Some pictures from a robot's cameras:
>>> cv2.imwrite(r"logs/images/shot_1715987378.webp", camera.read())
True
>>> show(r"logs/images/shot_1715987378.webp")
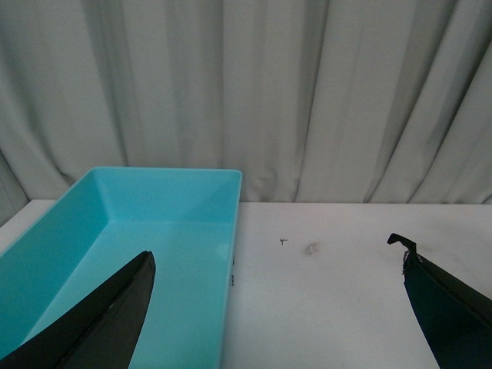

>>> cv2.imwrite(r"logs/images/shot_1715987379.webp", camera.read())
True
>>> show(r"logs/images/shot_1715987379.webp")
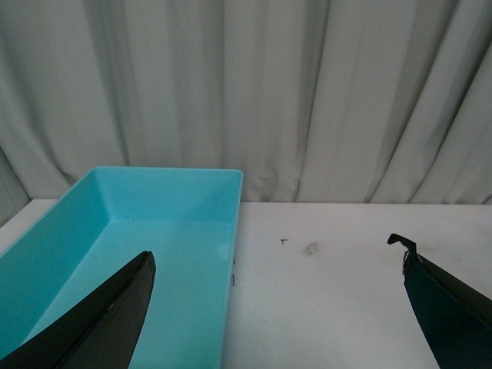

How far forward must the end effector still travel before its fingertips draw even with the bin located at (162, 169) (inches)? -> 13.9 inches.
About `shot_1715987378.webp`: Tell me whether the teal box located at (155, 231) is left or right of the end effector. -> Left.
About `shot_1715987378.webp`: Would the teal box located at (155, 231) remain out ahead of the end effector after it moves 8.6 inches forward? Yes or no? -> Yes.
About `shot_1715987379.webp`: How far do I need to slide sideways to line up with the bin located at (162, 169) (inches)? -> 5.5 inches left.
